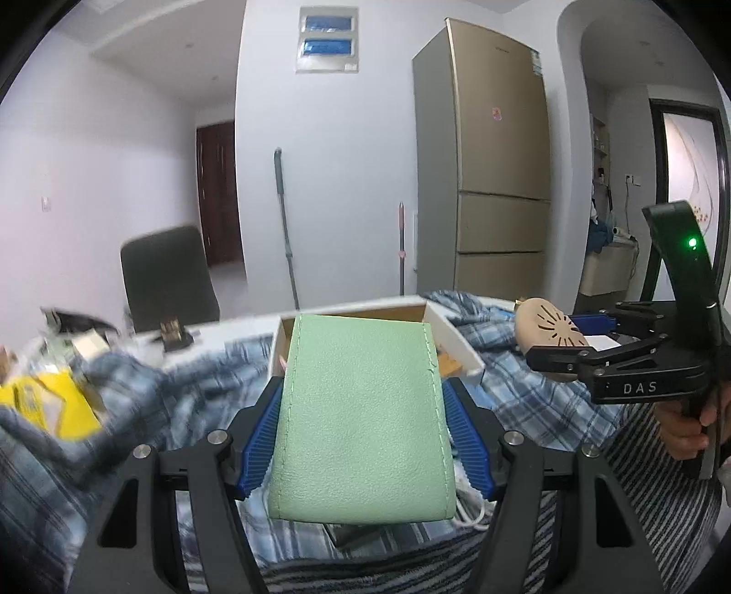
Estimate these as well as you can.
Give the pixel coordinates of a pale green leather-look pouch. -> (363, 421)
